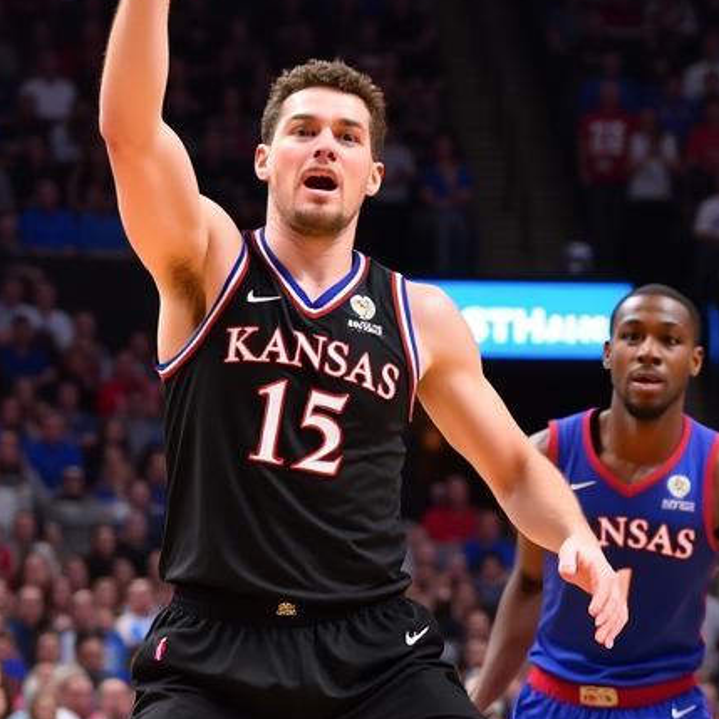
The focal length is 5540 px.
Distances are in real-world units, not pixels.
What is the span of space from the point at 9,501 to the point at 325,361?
24782mm

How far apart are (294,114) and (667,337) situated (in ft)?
9.90

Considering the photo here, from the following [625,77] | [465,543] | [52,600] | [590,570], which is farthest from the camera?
[625,77]

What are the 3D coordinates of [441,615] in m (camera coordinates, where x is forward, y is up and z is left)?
(35.24, -1.63, -0.52)

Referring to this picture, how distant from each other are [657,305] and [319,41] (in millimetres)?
32845

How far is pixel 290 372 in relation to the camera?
1056 centimetres

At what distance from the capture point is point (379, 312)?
35.5ft

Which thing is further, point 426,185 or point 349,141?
point 426,185

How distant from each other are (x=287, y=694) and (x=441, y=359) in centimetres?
94

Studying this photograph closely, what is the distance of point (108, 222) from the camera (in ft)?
136

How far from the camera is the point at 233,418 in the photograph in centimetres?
1053

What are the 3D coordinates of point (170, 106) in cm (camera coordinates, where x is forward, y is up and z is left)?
(4434, 202, 151)

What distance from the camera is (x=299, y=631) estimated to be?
10475mm

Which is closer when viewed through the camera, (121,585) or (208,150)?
(121,585)

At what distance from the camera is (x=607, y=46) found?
154 ft

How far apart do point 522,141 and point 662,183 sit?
3671 millimetres

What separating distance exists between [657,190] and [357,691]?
3331 cm

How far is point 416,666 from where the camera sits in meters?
10.6

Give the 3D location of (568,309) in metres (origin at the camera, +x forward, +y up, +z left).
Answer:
(39.27, 0.36, -1.48)

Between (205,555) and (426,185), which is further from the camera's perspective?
(426,185)

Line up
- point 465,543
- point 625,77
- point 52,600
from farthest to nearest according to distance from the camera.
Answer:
point 625,77
point 465,543
point 52,600

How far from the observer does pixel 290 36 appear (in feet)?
150

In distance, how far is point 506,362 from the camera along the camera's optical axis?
40.0 m
